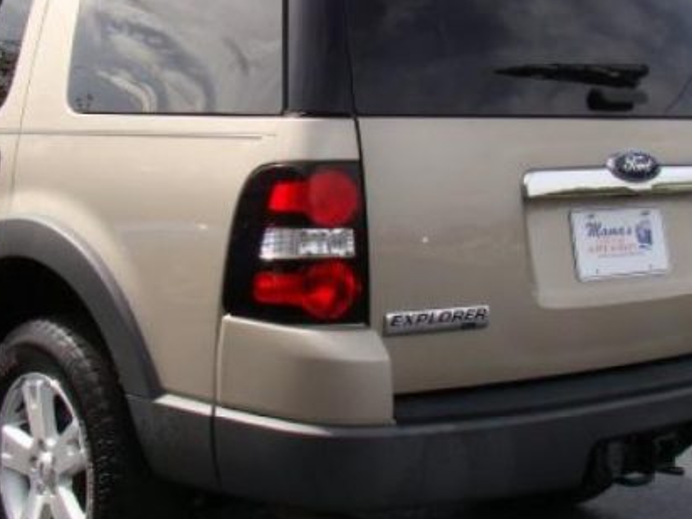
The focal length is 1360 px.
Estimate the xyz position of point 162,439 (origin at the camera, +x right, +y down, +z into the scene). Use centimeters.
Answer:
(-44, 43, 324)

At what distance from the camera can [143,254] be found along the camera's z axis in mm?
3270

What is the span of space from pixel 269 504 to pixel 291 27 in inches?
44.0

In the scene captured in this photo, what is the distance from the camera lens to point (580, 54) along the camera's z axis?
11.6 ft

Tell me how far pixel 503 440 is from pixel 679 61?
129 centimetres

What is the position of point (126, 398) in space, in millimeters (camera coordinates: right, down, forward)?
(-545, 346, 3365)

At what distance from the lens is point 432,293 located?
3.09m

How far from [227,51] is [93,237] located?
0.60 meters

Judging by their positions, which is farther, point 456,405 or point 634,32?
point 634,32

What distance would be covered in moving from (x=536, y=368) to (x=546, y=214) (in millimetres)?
374

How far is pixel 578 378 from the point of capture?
3.38m

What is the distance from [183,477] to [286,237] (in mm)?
663

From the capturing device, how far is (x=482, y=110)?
3252 millimetres

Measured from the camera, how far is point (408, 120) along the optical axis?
3.11 metres

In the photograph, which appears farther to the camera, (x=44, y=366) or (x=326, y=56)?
(x=44, y=366)

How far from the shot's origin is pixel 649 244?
3534 millimetres

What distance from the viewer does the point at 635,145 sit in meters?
3.50

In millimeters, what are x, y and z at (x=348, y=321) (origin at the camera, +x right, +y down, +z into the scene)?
(5, 136, 2996)

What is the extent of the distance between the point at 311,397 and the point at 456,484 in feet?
1.31

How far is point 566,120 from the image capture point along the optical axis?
11.1 ft
